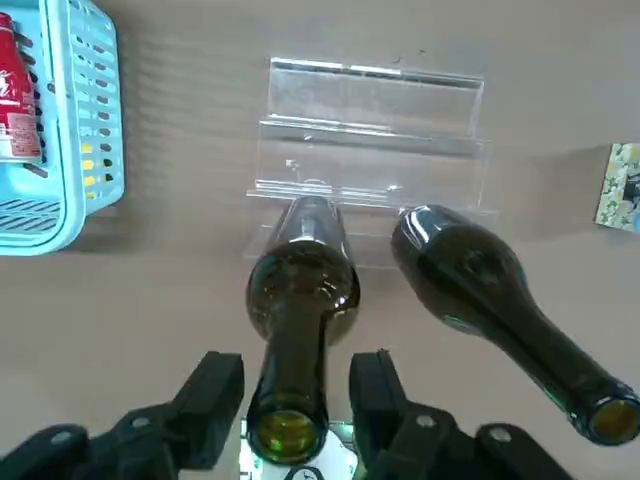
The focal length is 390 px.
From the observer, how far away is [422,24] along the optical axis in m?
0.518

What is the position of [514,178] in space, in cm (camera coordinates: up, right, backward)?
(9.8, 28.5, -57.2)

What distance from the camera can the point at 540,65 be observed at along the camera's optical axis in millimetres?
533

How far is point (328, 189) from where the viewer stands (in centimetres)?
57.2

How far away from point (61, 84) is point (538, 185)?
24.10 inches

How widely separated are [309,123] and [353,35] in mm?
130

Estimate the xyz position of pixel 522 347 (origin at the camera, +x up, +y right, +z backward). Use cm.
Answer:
(-5.6, 10.8, -20.8)

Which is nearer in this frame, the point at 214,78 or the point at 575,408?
the point at 575,408

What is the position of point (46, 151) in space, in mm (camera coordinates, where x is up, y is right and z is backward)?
(134, -398, -552)

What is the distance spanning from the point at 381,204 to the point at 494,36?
0.898 feet

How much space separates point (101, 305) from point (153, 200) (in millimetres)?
197

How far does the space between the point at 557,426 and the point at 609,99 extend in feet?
1.811

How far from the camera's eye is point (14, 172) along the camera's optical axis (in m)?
0.555

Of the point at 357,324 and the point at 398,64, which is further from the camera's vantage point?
the point at 357,324

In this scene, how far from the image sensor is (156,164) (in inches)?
22.04

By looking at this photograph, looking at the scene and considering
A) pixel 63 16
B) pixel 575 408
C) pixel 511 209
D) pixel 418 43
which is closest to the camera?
pixel 575 408

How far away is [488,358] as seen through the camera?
2.127ft

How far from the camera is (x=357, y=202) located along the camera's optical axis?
57.8 cm

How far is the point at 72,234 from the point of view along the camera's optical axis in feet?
1.347

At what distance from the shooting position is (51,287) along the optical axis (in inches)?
23.81

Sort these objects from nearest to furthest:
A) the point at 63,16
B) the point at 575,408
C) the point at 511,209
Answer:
the point at 575,408 → the point at 63,16 → the point at 511,209

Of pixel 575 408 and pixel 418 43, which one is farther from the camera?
pixel 418 43

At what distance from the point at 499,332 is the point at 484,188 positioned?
394mm
